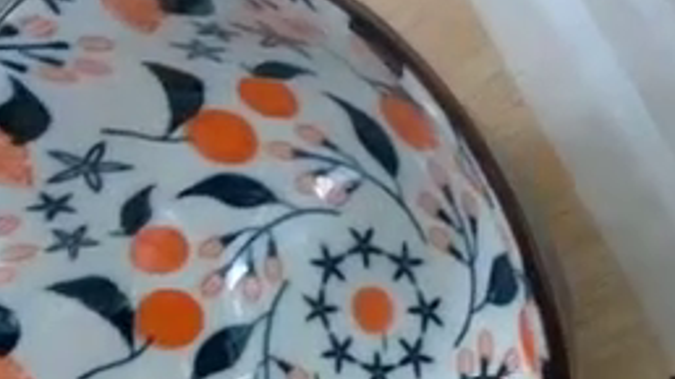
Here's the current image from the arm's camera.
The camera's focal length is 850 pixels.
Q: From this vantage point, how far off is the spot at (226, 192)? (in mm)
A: 167 millimeters
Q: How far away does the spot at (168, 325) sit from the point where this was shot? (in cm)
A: 17.5 centimeters
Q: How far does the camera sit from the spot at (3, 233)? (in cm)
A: 16.6 centimeters
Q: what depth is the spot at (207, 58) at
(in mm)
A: 151 millimeters
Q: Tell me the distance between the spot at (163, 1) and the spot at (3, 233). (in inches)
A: 2.2 inches
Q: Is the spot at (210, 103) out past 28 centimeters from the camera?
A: no
